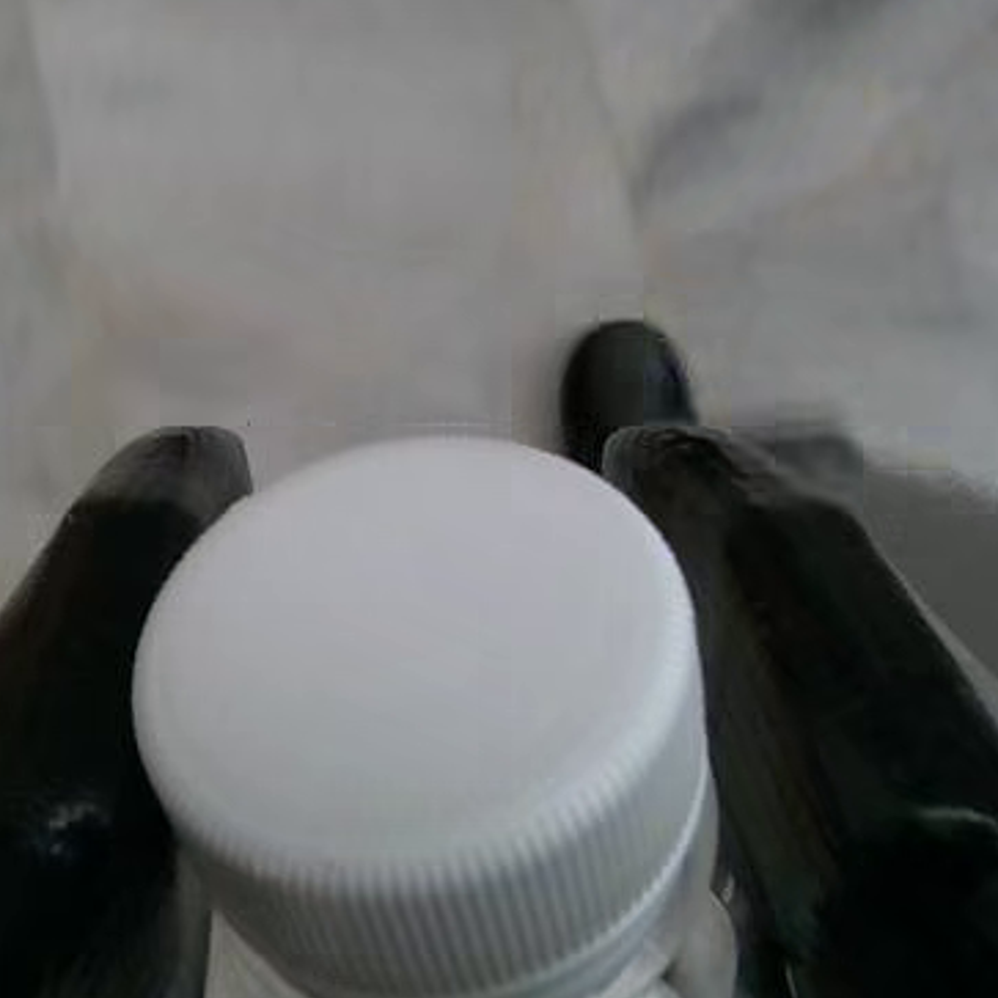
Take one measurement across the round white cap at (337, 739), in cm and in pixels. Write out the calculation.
Real size ≈ 3.1 cm
Edges: (138, 739), (705, 739)
Apparent size = 705 - 138 = 567 px
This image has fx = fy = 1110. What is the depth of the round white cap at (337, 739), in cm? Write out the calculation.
Distance = focal length * real size / apparent size = 1110 * 3.1 / 567 = 6.1 cm
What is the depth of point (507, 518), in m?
0.069
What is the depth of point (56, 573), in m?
0.071
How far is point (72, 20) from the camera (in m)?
0.691
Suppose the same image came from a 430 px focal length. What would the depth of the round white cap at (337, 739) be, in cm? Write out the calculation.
Distance = focal length * real size / apparent size = 430 * 3.1 / 567 = 2.4 cm
